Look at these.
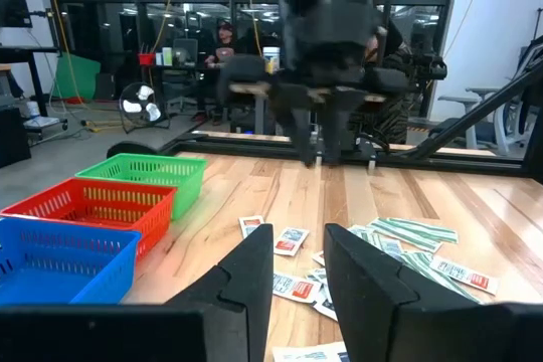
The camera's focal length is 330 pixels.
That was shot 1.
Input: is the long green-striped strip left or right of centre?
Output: right
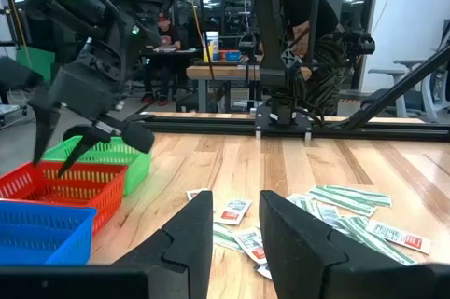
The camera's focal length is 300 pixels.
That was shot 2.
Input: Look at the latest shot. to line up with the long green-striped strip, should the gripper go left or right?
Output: right
